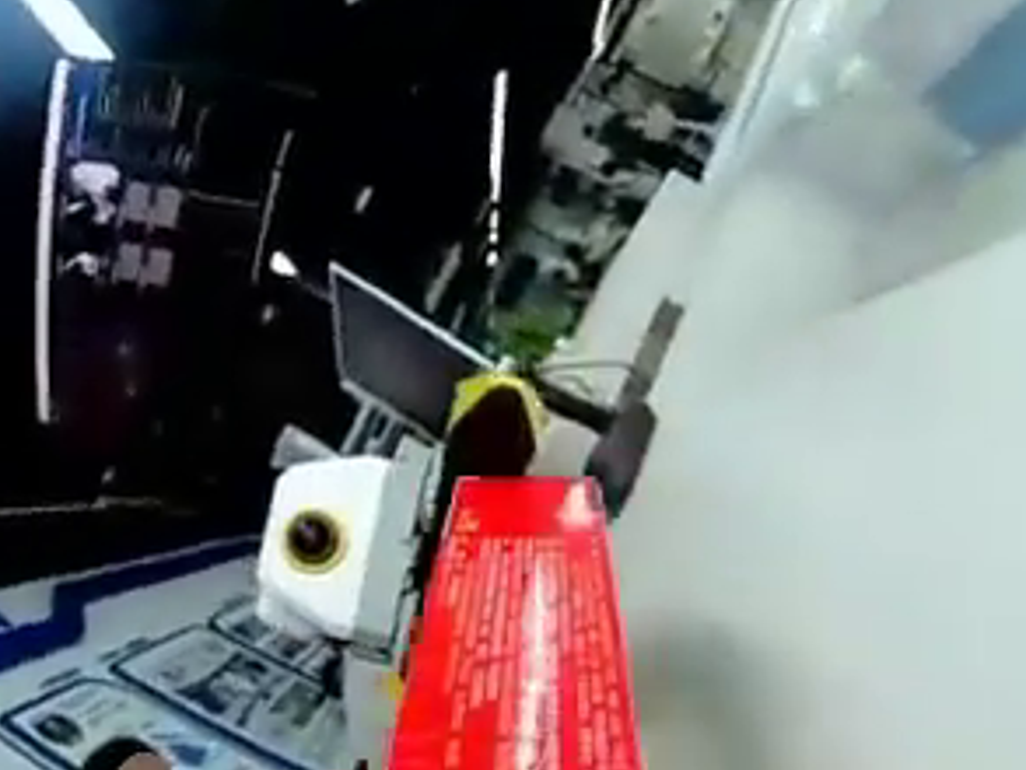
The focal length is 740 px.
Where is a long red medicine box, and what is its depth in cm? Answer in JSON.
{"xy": [505, 726], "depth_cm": 11.6}
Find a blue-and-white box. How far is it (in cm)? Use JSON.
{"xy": [999, 15], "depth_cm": 14.0}
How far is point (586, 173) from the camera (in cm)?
502.4
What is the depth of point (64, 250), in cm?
88.3
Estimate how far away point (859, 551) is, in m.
0.195
